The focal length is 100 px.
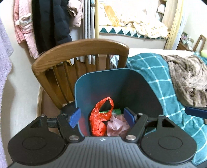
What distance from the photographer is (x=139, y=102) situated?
33.8cm

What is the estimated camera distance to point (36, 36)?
632 millimetres

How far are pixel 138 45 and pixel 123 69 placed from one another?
1.570 m

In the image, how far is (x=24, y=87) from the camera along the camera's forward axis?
690mm

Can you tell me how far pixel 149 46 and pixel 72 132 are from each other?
205.5 cm

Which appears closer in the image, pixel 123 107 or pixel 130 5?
pixel 123 107

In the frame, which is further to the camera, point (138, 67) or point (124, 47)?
point (138, 67)

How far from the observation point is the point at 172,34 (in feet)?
4.667

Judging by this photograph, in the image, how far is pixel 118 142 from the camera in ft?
0.175

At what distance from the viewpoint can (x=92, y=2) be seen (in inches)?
31.16

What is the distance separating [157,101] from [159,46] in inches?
81.36

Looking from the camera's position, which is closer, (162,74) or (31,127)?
(31,127)

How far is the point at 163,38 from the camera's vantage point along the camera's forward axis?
1.571 m

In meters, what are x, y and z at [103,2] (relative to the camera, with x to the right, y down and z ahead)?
(0.008, -1.512, 1.324)

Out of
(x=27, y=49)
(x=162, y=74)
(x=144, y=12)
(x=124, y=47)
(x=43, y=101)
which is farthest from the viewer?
(x=144, y=12)

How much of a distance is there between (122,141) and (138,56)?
2.160ft

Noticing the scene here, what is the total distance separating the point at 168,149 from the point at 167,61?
0.792 metres

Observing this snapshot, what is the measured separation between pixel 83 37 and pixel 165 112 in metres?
1.196

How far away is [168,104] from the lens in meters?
0.419

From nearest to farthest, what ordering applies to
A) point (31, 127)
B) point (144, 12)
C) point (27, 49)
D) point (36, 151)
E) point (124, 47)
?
point (36, 151), point (31, 127), point (124, 47), point (27, 49), point (144, 12)

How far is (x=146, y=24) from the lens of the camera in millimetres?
1318

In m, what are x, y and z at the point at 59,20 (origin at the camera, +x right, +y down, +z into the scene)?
(-0.307, -0.441, 0.514)

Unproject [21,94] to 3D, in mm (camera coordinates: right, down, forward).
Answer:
(-710, 90, 602)
